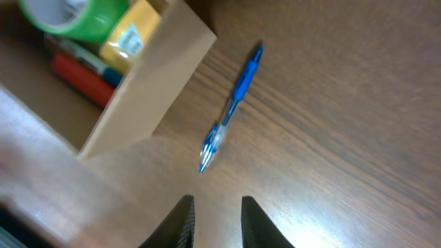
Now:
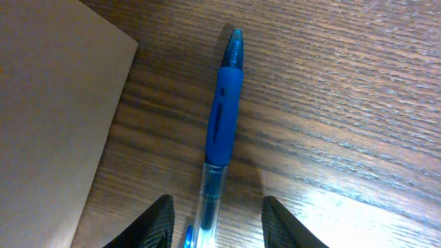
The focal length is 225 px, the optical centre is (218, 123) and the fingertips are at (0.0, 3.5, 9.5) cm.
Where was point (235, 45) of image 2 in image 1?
[258, 52]
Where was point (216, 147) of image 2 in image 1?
[238, 93]
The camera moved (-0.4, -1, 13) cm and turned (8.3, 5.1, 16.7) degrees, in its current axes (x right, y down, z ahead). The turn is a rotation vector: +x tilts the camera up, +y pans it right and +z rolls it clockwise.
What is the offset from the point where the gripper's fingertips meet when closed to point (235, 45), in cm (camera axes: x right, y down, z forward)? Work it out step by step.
Match in image 1: (258, 52)
Lens distortion: small
Corrected for the turn = (258, 52) rotated by (-8.3, -5.1, -16.7) degrees = (220, 81)
Parallax in y = 81 - 45 = 36 px
Pixels from centre = 81 - 123 = -42 px
Depth = (focal length × move down - pixels from centre × move ahead) / parallax = (225 × (-1) - (-42) × 13) / 36 = (-225 - (-546)) / 36 = 321 / 36 = 8.9 cm
Right of the camera = (x - centre x) × depth / focal length = (235 - 218) × 8.9 / 225 = 0.7 cm
Down from the camera = (y - centre y) × depth / focal length = (45 - 123) × 8.9 / 225 = -3.1 cm
Offset = (right, down, depth) - fingertips = (0.7, -3.1, 8.9) - (0.0, 3.5, 9.5) = (0.7, -6.6, -0.6) cm
Between the fingers? no
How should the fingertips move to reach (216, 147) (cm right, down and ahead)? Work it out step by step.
Match in image 1: (238, 93)
Lens distortion: small, but the parallax is too slight for a reliable depth
Depth ≈ 9.4 cm
Right of the camera = (x - centre x) × depth / focal length = (216 - 218) × 9.4 / 225 = -0.1 cm
Down from the camera = (y - centre y) × depth / focal length = (147 - 123) × 9.4 / 225 = 1.0 cm
Offset = (right, down, depth) - fingertips = (-0.1, 1.0, 9.4) - (0.0, 3.5, 9.5) = (-0.1, -2.5, -0.1) cm
Between the fingers? no
